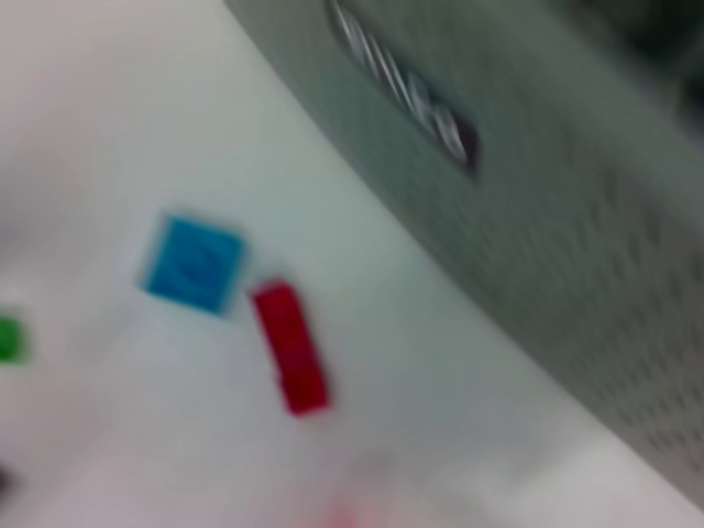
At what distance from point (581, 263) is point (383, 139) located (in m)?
0.073

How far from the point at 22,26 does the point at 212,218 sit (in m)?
0.124

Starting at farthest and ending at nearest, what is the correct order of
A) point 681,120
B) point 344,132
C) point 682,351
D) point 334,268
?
point 334,268 > point 344,132 > point 682,351 > point 681,120

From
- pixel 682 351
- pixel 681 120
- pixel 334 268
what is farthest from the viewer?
pixel 334 268

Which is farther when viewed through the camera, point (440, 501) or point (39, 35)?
point (39, 35)

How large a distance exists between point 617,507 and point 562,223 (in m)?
0.136

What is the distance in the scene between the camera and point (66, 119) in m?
0.279

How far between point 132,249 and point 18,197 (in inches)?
2.10

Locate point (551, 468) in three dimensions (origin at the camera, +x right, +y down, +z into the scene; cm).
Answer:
(6.8, 7.0, 23.5)

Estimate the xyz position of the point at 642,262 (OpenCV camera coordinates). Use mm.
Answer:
(54, -1, 128)

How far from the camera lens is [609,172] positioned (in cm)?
11.4

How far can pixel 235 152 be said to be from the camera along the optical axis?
27.2cm

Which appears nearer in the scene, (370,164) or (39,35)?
(370,164)

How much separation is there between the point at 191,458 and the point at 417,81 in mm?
163

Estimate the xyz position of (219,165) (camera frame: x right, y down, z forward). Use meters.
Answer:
(-0.056, -0.041, 0.271)

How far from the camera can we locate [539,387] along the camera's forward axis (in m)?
0.242

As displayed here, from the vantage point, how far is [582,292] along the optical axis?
0.159 meters

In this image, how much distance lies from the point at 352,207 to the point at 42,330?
12.8 centimetres

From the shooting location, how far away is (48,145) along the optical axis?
0.907 ft

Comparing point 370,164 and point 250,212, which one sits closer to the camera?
point 370,164

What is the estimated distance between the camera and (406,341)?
24.9cm

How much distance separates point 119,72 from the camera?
283 millimetres

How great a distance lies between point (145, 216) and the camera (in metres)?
0.267
